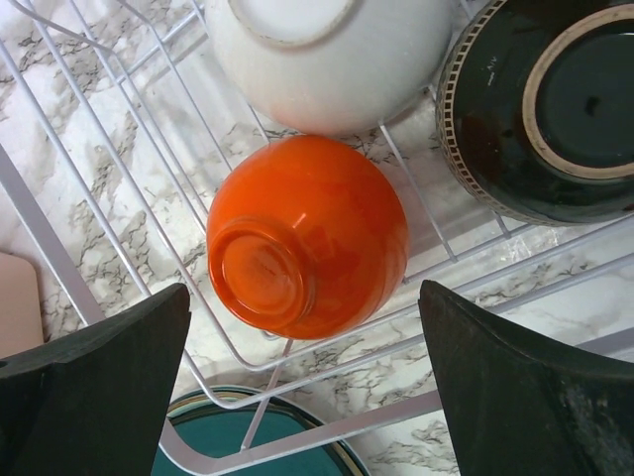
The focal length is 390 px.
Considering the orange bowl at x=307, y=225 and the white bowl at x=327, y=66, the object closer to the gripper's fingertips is the orange bowl.
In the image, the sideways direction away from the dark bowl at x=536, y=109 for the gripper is left.
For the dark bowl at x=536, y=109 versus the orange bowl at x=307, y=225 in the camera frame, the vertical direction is up.
